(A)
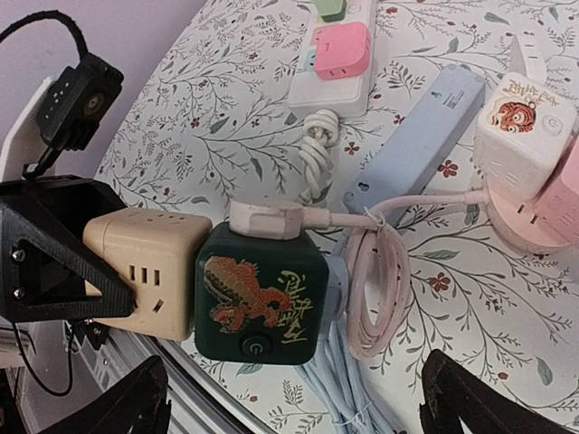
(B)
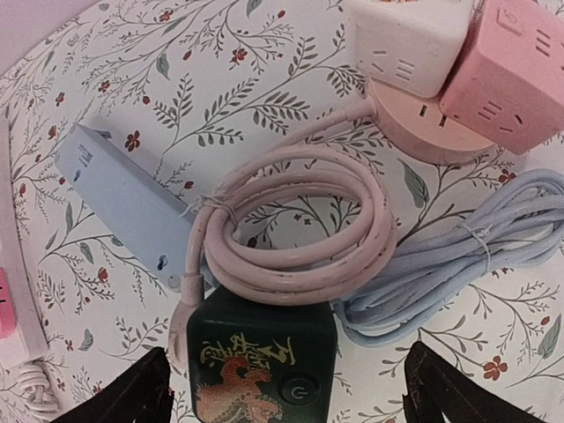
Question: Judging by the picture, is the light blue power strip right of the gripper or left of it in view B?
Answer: left

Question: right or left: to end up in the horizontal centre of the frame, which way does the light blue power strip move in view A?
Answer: left

